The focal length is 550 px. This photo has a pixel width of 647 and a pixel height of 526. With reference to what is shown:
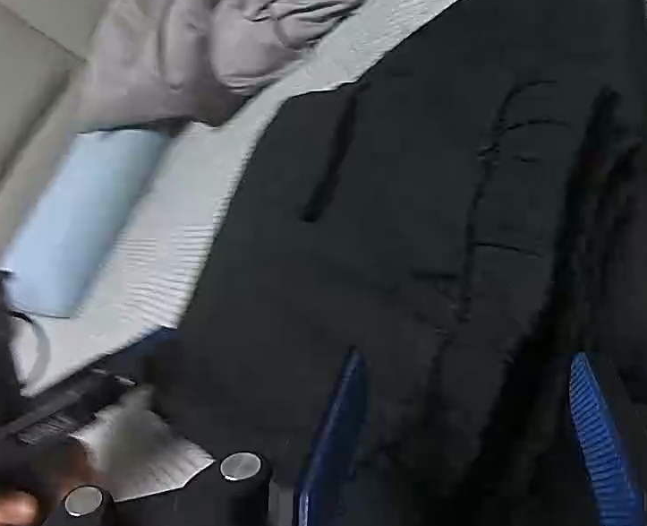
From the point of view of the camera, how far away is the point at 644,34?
18.5 centimetres

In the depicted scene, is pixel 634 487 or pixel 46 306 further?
pixel 46 306

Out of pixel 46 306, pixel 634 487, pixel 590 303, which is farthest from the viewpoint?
pixel 46 306

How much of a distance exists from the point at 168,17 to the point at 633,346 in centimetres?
88.3

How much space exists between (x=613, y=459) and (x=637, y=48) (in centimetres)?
17.9

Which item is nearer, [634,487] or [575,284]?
[634,487]

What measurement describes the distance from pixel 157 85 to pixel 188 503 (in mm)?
894

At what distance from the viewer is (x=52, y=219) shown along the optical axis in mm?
903

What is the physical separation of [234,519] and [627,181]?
156mm

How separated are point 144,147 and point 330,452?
0.974 metres

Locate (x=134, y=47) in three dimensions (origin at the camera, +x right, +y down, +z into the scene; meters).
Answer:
(-0.360, -0.370, 0.896)

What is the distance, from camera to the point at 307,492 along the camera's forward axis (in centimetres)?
7.9

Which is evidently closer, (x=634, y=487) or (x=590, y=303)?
(x=634, y=487)

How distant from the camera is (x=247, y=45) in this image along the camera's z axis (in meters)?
0.667

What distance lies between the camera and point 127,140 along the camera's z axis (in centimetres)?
96.6

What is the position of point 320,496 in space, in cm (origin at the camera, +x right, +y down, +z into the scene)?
(-0.2, 3.7, 8.2)

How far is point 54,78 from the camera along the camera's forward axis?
4.285ft

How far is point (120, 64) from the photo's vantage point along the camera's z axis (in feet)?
2.976

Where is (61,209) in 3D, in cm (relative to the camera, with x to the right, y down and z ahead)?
(-48.5, -8.5, 91.1)

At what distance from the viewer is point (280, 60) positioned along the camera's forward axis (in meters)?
0.652

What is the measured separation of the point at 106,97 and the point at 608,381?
1.009 meters

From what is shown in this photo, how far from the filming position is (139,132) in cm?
97.4

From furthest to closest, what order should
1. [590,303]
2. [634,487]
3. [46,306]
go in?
[46,306]
[590,303]
[634,487]
